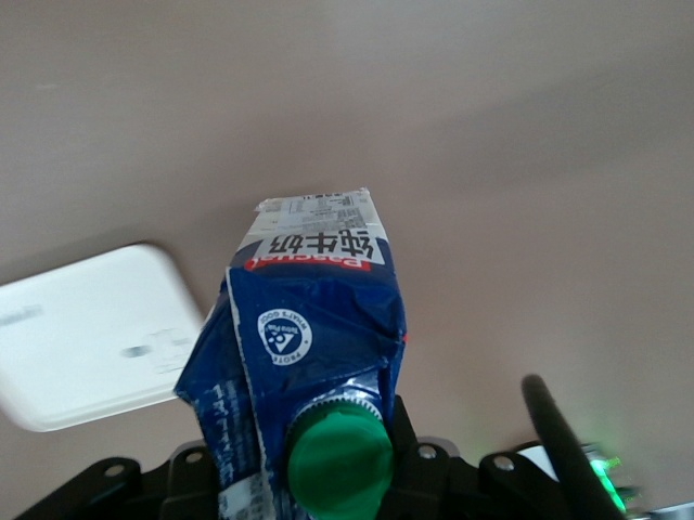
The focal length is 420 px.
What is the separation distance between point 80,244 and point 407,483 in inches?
20.09

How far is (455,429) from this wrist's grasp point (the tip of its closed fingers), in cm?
52.6

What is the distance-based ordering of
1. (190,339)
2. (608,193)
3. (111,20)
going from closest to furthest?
(111,20) → (608,193) → (190,339)

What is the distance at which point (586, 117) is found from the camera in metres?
0.439

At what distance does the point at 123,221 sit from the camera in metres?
0.474

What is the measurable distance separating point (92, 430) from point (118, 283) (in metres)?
0.262

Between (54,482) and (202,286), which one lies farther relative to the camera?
(54,482)

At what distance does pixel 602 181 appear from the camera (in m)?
0.468

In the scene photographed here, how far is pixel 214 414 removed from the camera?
11.7cm

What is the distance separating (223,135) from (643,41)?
1.412 feet

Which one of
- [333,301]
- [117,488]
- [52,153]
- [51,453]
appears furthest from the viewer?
[51,453]

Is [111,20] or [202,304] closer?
[111,20]

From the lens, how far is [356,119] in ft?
1.426

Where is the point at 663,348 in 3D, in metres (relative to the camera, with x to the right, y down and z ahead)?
(0.428, 0.119, 0.568)

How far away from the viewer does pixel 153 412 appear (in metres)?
0.593

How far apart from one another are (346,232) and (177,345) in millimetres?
429

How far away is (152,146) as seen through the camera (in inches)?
17.38

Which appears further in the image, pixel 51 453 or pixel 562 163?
pixel 51 453

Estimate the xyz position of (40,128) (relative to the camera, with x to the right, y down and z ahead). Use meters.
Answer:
(-0.320, -0.138, 0.431)

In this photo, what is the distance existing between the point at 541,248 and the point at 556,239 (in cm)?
2.0

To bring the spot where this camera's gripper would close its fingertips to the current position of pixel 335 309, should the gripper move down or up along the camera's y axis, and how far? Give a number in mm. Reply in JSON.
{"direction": "up", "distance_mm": 45}

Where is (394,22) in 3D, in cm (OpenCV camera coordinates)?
(4.2, -22.9, 39.8)

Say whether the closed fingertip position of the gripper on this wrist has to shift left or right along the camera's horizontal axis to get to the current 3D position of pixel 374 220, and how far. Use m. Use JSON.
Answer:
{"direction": "right", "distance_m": 0.023}

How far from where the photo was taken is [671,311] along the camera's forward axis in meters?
0.543

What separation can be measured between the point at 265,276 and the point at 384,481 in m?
0.069

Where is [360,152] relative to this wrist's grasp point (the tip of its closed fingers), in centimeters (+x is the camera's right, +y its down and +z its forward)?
(2.2, -17.7, 28.5)

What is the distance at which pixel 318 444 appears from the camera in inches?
4.47
